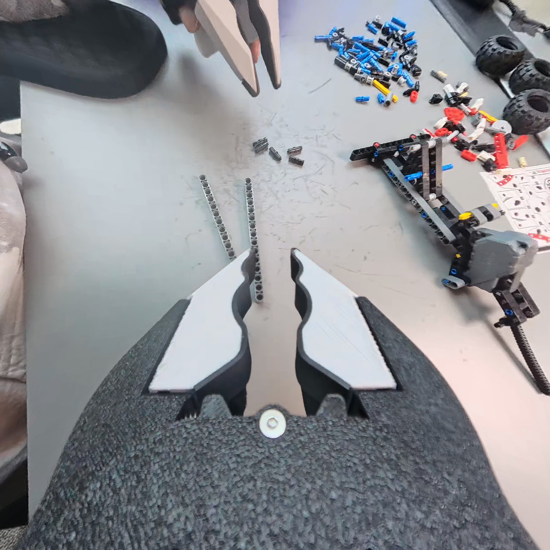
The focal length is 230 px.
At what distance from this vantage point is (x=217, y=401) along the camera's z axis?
0.194ft

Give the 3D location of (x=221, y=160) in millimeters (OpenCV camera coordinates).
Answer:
(-54, -115, 231)

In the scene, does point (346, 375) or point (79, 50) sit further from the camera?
point (79, 50)

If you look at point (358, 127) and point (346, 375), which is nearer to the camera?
point (346, 375)

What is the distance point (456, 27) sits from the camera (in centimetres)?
36.4

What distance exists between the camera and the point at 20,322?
165mm

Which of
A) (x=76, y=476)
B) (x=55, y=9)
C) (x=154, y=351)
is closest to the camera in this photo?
(x=76, y=476)

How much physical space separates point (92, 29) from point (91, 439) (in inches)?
14.58

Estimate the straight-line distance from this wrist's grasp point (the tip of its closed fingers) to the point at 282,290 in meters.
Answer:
0.052

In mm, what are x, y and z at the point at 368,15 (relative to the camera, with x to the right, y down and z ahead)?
(140, -389, 345)

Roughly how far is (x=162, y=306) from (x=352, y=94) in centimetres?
32.5

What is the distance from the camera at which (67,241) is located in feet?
0.611

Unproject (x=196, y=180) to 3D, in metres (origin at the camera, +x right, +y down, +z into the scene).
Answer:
(-0.075, -0.090, 0.220)

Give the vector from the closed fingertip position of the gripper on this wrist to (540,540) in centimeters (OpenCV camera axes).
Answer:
(18.4, 19.9, 0.7)

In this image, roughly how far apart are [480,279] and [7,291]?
36.2 cm

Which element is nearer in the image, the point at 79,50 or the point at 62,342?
the point at 62,342

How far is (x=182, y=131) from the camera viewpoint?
0.774ft

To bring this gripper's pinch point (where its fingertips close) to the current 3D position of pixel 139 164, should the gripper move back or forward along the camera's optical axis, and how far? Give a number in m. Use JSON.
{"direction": "forward", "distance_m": 0.065}

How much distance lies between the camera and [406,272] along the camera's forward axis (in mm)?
216

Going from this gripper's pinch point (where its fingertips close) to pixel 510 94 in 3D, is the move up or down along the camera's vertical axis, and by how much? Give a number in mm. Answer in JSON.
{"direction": "up", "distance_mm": 236}

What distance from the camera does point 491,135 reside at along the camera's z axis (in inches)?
11.52

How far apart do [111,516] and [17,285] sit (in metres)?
0.205

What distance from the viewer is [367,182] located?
0.244 m

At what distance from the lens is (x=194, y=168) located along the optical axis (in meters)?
0.224

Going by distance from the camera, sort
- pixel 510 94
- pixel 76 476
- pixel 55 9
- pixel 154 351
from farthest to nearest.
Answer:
pixel 510 94 → pixel 55 9 → pixel 154 351 → pixel 76 476

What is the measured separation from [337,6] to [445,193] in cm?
34.7

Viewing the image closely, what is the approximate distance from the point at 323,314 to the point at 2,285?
0.210 m
